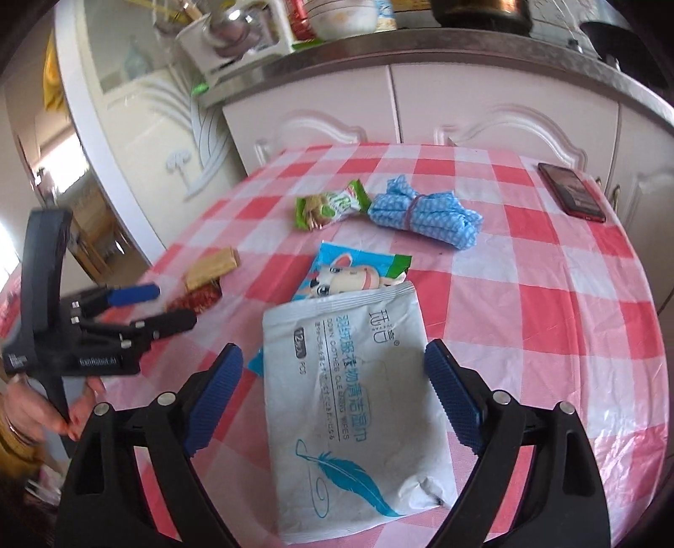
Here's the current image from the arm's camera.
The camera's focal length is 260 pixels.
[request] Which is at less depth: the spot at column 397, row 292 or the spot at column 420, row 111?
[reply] The spot at column 397, row 292
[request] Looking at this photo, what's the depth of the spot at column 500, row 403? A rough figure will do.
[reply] 64 mm
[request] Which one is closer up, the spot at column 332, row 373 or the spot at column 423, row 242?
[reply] The spot at column 332, row 373
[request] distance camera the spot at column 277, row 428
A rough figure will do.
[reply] 116 mm
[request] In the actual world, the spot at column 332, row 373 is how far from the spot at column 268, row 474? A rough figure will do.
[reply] 77 mm
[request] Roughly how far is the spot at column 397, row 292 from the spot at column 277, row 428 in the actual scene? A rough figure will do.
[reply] 102 mm
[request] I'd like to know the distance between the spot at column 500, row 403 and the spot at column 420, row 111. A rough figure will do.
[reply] 431 mm
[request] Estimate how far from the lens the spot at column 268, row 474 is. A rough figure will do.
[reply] 114 mm
